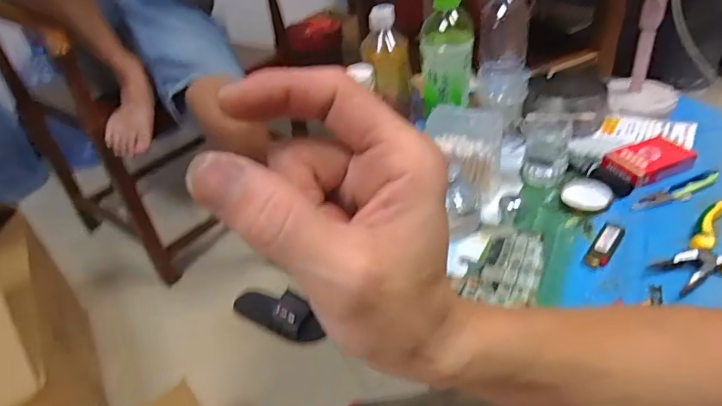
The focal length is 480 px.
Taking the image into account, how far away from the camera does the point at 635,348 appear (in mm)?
251

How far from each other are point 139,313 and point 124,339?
6.8 cm

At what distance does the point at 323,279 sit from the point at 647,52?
2.390 feet

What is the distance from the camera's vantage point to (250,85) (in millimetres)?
157

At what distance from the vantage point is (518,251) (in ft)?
1.661

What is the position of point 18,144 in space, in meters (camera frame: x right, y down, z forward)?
(-1.111, -0.189, 1.548)

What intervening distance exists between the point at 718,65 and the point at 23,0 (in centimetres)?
222.9

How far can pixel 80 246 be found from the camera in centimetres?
128.2

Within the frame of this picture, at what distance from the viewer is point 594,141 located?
652mm

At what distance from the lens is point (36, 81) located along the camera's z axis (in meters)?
1.393

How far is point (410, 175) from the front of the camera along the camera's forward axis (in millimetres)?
168

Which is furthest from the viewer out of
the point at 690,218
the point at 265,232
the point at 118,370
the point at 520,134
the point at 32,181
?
the point at 32,181

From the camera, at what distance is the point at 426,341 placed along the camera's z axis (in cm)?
18.5

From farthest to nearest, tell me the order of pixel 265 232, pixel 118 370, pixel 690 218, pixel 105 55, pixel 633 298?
1. pixel 118 370
2. pixel 105 55
3. pixel 690 218
4. pixel 633 298
5. pixel 265 232

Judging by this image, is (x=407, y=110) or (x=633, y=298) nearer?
(x=633, y=298)

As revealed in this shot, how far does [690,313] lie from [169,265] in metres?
1.148

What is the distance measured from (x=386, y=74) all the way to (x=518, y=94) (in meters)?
0.180

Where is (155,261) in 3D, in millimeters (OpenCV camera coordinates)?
(-511, 145, 1187)

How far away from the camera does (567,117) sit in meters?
0.571

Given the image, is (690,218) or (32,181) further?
(32,181)

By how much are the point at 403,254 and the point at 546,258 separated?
376 millimetres

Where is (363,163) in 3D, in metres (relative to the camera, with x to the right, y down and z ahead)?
(0.001, -0.015, 0.176)
